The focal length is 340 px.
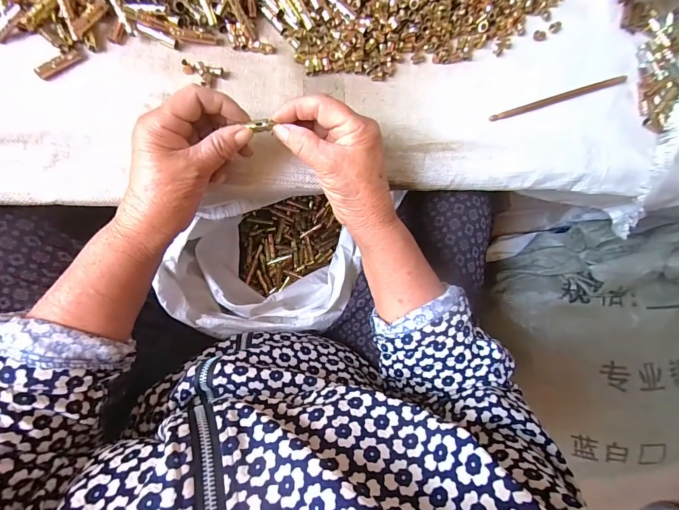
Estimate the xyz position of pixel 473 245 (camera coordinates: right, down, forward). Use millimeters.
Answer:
(149, -10, 371)

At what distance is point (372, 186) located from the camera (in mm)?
260

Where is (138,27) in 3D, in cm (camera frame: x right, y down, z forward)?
(-19.0, -21.5, 31.9)

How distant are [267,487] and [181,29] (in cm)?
38.6

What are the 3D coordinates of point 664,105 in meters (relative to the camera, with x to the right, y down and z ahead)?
(0.369, -0.170, 0.381)

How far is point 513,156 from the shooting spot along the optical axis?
35.3 cm

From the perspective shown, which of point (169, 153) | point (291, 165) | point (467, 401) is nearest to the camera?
point (169, 153)

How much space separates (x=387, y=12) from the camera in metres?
0.35

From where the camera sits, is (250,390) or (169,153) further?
(250,390)

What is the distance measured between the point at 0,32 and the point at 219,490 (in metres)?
0.42

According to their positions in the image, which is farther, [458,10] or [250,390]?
[458,10]

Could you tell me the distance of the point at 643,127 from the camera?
1.267 ft

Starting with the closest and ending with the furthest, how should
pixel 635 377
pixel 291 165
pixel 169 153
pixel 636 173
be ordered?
pixel 169 153 → pixel 291 165 → pixel 636 173 → pixel 635 377

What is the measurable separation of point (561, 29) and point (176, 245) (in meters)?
0.51

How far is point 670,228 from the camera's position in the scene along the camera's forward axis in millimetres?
532

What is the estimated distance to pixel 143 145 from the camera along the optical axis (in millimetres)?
239

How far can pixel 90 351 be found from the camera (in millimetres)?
246

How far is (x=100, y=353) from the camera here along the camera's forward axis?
25.1 centimetres

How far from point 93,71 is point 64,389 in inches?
11.09

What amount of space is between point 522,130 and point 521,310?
39.5cm

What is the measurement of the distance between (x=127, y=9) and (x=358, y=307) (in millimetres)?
375

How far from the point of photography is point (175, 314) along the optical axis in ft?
1.29
